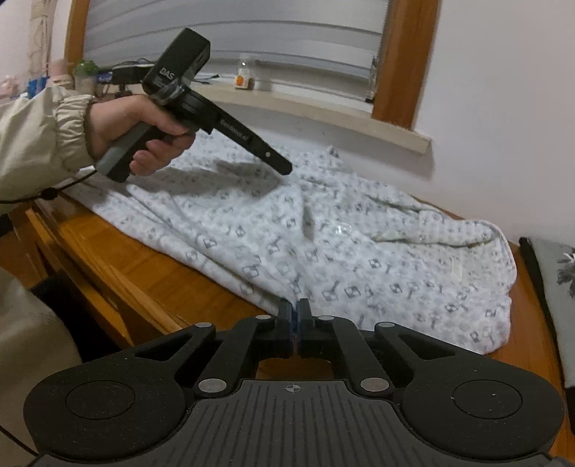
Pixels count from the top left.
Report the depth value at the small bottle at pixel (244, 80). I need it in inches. 21.6
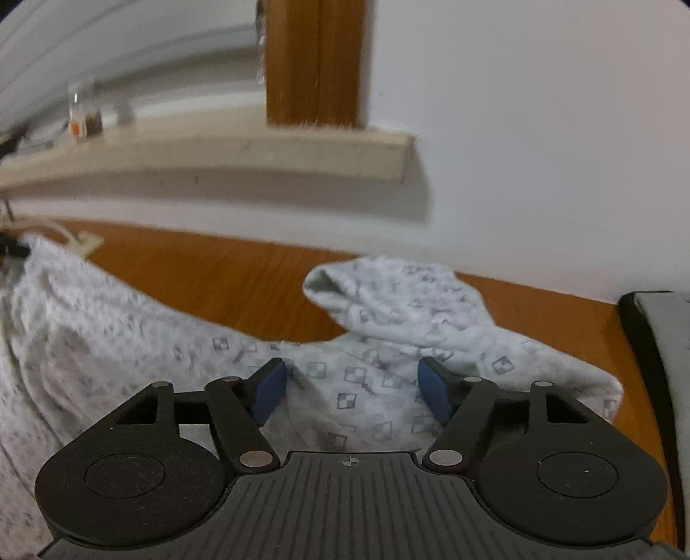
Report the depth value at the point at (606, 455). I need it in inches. 1.8
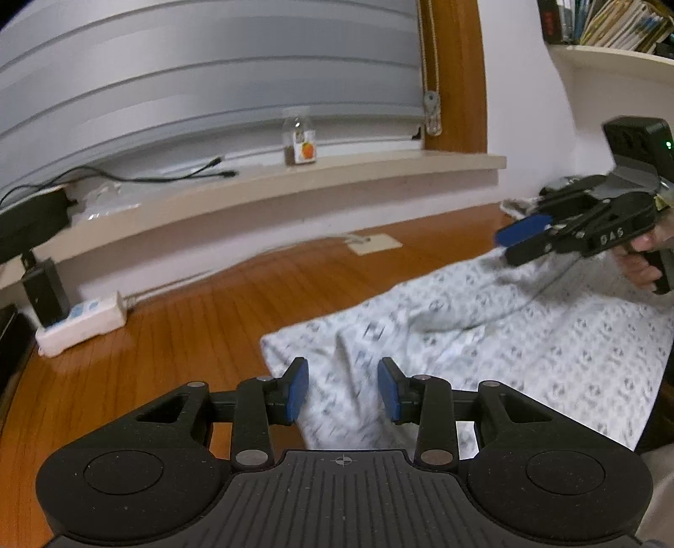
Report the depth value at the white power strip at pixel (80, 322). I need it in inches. 9.9
